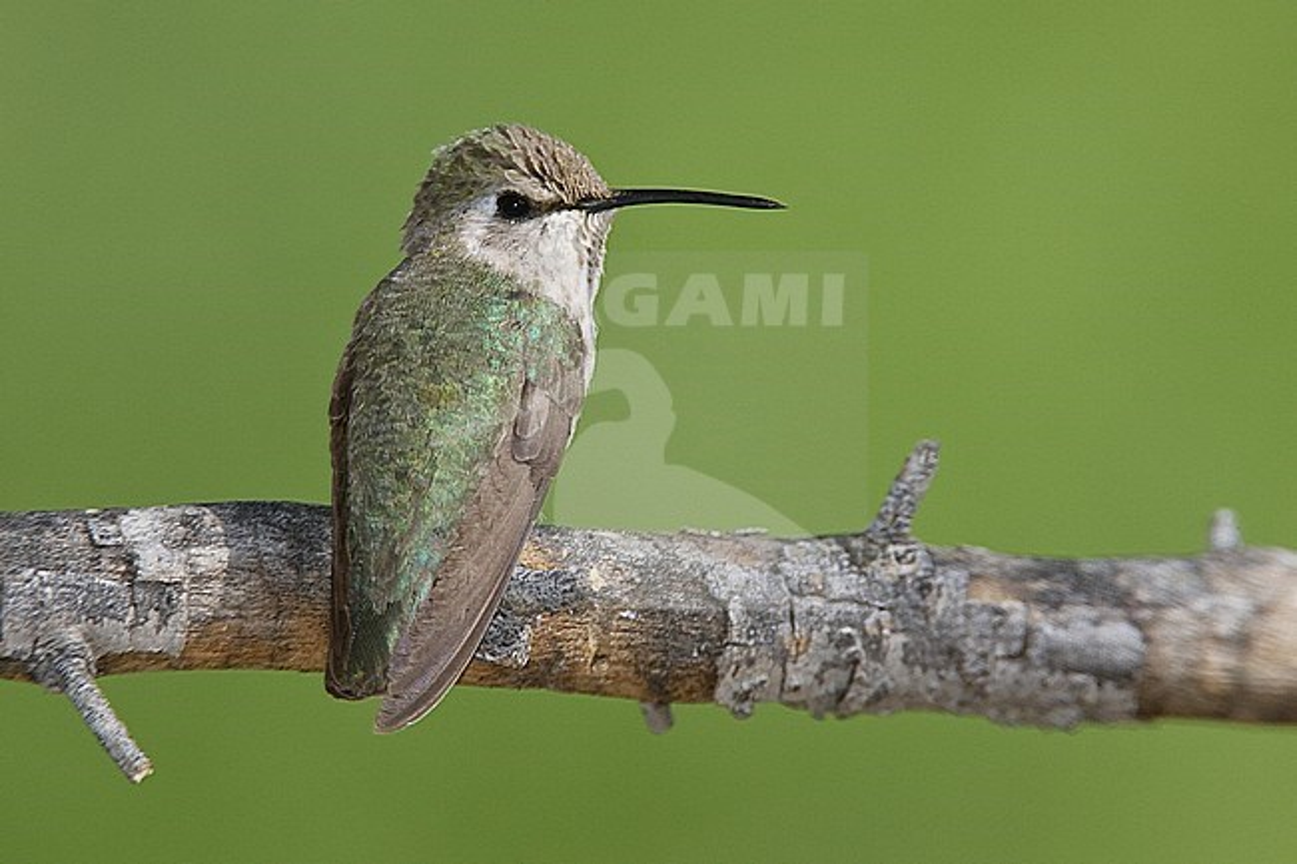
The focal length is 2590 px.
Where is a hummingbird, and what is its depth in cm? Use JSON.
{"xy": [463, 406], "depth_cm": 25.9}
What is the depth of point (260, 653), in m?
0.250
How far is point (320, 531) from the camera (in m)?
0.256
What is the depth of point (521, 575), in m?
0.256
